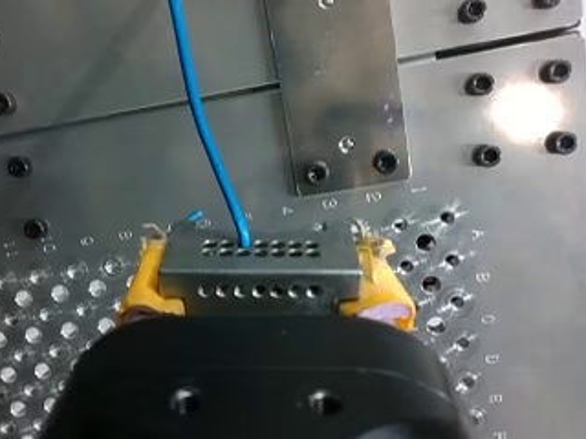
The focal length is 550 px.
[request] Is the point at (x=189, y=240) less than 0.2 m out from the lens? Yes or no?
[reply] yes
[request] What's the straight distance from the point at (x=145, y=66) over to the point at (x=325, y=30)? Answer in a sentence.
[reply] The distance separating the point at (x=145, y=66) and the point at (x=325, y=30) is roughly 0.082 m.
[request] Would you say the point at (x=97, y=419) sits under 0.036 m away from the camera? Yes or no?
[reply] no
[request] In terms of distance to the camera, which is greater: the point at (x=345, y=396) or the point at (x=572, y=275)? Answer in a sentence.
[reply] Given the point at (x=345, y=396) and the point at (x=572, y=275), the farther one from the lens is the point at (x=572, y=275).
